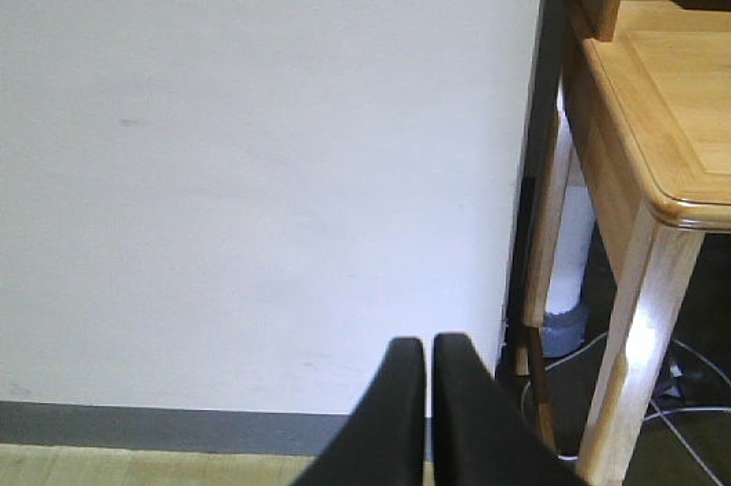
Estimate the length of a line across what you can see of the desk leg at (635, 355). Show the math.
Real span ~ 4.9 cm
Endpoints: (606, 346), (659, 363)
Span in pixels = sqrt((659 - 606)**2 + (363 - 346)**2) = 56 px
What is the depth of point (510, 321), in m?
1.26
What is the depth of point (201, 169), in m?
0.83
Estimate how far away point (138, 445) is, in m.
1.14
